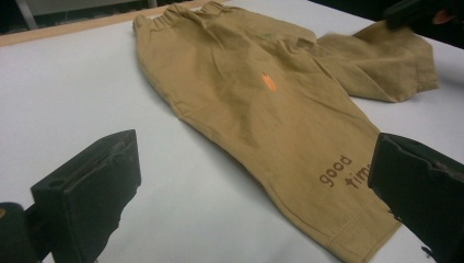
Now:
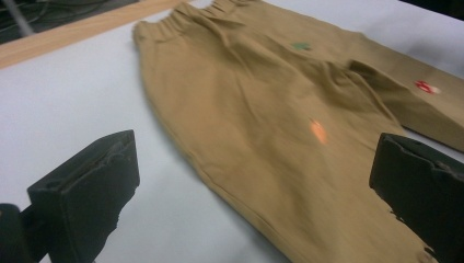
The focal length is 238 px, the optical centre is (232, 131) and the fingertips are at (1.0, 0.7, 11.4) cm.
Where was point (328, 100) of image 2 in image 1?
[283, 66]
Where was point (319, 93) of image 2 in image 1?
[276, 62]
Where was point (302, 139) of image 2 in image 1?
[254, 84]
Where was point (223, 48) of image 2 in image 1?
[203, 32]
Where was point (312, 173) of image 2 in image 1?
[257, 104]
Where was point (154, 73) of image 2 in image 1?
[146, 49]
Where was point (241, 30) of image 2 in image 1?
[217, 18]
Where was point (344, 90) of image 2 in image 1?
[296, 57]
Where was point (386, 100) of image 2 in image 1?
[327, 64]
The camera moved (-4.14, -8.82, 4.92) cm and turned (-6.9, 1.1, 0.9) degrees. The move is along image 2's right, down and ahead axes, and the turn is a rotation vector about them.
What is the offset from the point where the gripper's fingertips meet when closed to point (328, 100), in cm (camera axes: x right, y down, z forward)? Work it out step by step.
Same point in image 1: (283, 66)
Lens distortion: small
With the camera's turn undone = (283, 66) rotated by (6.9, -1.1, -0.9) degrees = (279, 34)
Disparity in y = 34 − 100 = -66 px
Pixels from centre = 34 − 131 = -97 px
Depth = (focal length × move down − pixels from centre × move ahead) ÷ disparity = (238 × (-8.82) − (-97) × 4.92) ÷ (-66) = (-2099.16 − (-477.24)) ÷ (-66) = -1621.92 ÷ (-66) = 24.6 cm
Right of the camera ≈ 10.0 cm
Down from the camera ≈ -3.3 cm
From the fingertips = (right, down, depth) − fingertips = (10.0, -3.3, 24.6) − (1.0, 0.7, 11.4) = (9.0, -4.0, 13.2) cm
Between the fingers? no
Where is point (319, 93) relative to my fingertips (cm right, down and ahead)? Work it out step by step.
Same point in image 1: (276, 62)
Lens distortion: small
With the camera's turn undone = (276, 62) rotated by (6.9, -1.1, -0.9) degrees = (272, 29)
Disparity in y = 29 − 93 = -64 px
Pixels from centre = 29 − 131 = -102 px
Depth = (focal length × move down − pixels from centre × move ahead) ÷ disparity = (238 × (-8.82) − (-102) × 4.92) ÷ (-64) = (-2099.16 − (-501.84)) ÷ (-64) = -1597.32 ÷ (-64) = 25.0 cm
Right of the camera = (x − centre x) × depth ÷ focal length = (319 − 232) × 25.0 ÷ 238 = 9.1 cm
Down from the camera = (y − centre y) × depth ÷ focal length = (93 − 131) × 25.0 ÷ 238 = -4.0 cm
From the fingertips = (right, down, depth) − fingertips = (9.1, -4.0, 25.0) − (1.0, 0.7, 11.4) = (8.1, -4.7, 13.6) cm
Between the fingers? no
